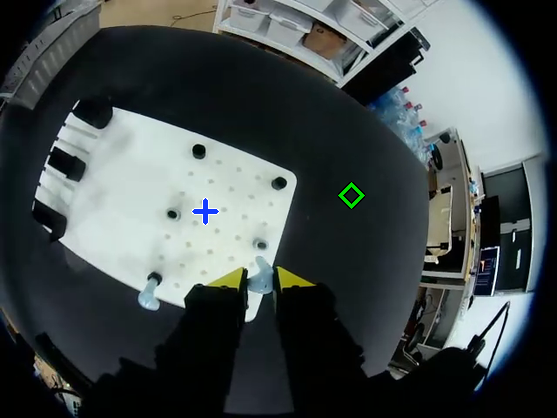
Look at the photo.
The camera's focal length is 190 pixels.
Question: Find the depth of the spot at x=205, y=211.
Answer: 15.5 centimetres.

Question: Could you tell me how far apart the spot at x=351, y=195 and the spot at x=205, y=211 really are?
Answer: 17.4 centimetres.

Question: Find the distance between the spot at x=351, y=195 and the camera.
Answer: 21.9 centimetres.

